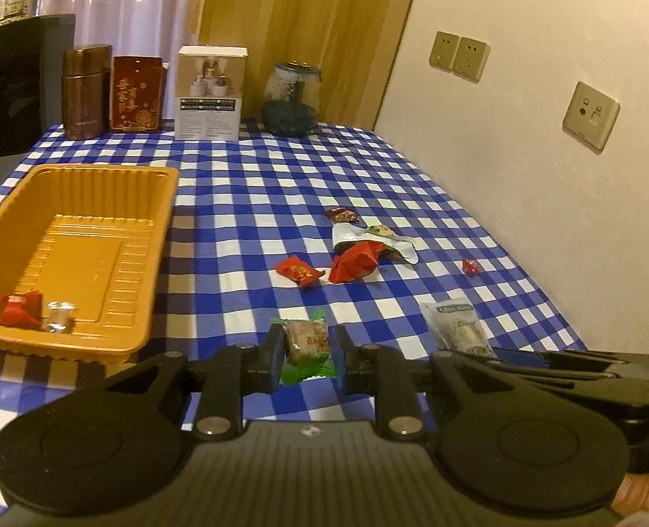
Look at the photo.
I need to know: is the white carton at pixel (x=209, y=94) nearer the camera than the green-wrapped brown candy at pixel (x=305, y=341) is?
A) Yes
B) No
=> B
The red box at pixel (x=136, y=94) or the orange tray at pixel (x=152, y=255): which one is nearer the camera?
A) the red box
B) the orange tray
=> B
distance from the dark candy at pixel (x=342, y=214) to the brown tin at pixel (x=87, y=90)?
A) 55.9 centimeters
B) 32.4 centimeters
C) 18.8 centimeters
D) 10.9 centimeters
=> A
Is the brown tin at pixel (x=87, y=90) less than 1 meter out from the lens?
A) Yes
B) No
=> A
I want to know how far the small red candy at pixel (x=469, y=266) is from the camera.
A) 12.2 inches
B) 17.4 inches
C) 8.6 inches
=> B
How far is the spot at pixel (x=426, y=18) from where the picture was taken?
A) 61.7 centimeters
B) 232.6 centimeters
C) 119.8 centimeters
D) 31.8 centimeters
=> A
